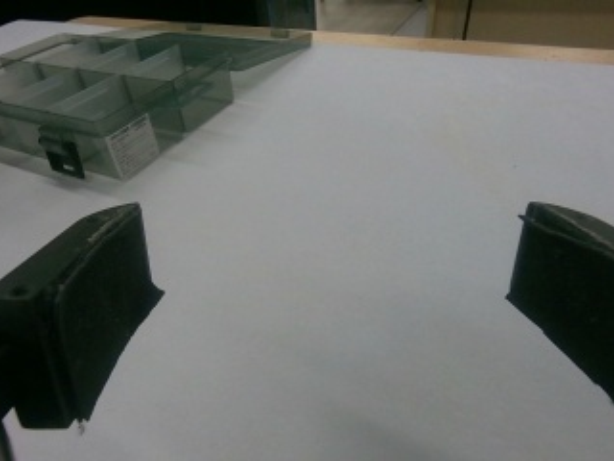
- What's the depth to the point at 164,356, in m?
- 0.167 m
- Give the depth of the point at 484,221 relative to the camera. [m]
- 0.212 m
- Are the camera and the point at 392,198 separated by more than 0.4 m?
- No
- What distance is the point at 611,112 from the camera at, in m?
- 0.283 m
